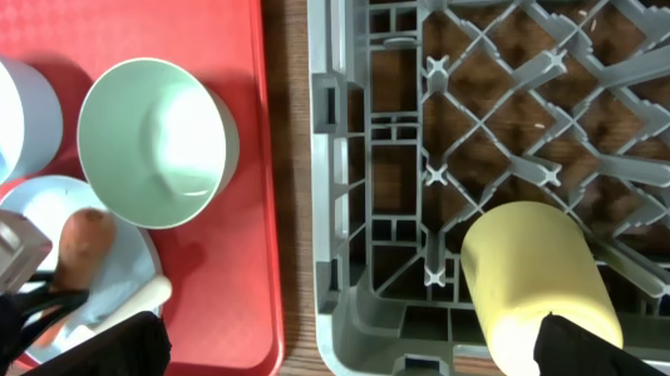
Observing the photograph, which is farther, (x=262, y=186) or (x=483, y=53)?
(x=262, y=186)

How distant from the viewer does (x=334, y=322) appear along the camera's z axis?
0.723 feet

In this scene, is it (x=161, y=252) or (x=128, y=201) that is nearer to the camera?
(x=128, y=201)

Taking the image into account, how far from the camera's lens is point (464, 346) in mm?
232

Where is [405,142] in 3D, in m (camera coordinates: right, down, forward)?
(0.048, -0.031, 0.275)

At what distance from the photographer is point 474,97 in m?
0.274

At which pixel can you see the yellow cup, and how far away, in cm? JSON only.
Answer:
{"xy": [540, 288], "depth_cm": 17.9}

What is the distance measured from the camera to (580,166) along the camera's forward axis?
0.262m

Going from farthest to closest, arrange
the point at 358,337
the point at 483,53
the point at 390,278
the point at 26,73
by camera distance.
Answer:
the point at 26,73
the point at 390,278
the point at 483,53
the point at 358,337

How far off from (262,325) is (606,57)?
31.6cm

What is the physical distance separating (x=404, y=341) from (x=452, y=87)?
17.0 cm

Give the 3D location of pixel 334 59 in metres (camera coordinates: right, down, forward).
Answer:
(0.000, -0.067, 0.211)

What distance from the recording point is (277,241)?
1.063 feet

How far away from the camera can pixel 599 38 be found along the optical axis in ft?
0.818

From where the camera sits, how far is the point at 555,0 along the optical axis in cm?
24.6

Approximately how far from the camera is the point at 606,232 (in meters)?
0.258

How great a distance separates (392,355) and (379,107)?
0.163 m

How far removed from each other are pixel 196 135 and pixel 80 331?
8.58 inches
